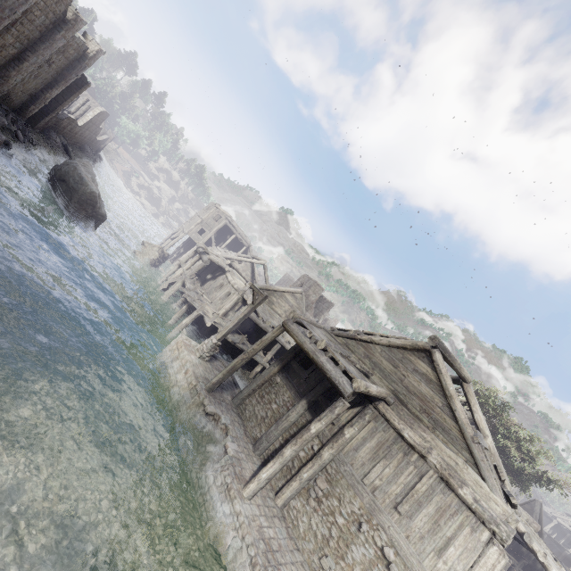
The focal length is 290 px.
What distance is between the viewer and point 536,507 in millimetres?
29609

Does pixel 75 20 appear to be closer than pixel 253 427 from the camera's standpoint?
No

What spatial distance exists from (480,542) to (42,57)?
3478 centimetres

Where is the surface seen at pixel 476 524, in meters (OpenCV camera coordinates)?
(5.41, 6.75, 8.07)

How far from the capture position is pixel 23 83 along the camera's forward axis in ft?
70.9

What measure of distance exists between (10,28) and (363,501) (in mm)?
30588

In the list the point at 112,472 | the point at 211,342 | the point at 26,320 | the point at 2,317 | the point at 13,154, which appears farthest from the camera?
the point at 13,154

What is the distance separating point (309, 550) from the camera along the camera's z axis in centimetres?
956

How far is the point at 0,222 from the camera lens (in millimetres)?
12719

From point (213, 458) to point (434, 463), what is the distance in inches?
302

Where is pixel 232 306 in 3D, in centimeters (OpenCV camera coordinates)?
(-405, 160, 2180)

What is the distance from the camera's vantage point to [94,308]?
13.8 metres

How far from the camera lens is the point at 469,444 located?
907cm

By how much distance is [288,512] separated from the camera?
1048cm

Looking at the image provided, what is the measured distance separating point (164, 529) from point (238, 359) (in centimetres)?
633

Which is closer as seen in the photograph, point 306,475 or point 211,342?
point 306,475

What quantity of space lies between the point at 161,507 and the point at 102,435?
2668 mm

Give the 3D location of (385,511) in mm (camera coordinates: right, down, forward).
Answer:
(3224, 7266, 9172)

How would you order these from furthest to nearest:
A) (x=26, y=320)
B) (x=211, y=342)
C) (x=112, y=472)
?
(x=211, y=342) → (x=26, y=320) → (x=112, y=472)

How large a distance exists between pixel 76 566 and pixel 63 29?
2925 centimetres

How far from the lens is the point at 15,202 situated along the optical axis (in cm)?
1551

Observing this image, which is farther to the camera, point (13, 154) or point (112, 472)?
point (13, 154)

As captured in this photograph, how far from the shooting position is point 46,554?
5352 millimetres
